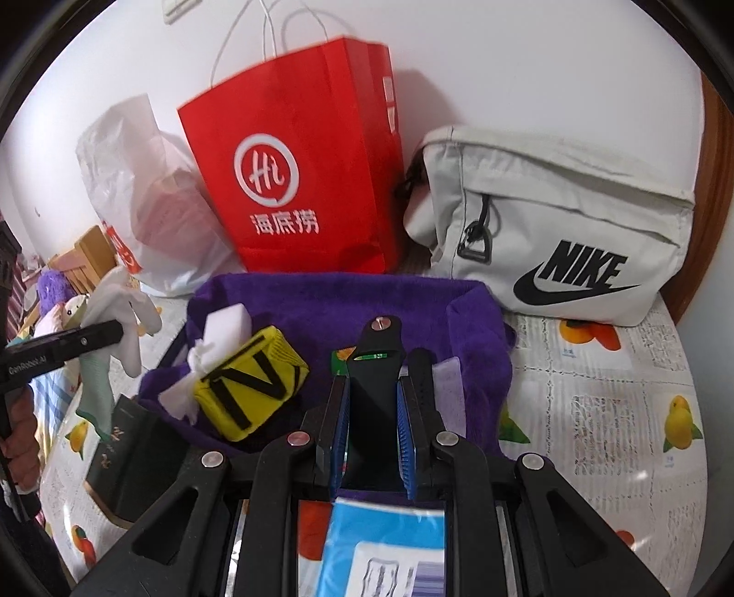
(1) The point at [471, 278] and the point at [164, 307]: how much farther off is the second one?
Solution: 118 mm
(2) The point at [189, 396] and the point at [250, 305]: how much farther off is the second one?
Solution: 113 mm
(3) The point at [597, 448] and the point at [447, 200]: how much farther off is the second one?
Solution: 90 mm
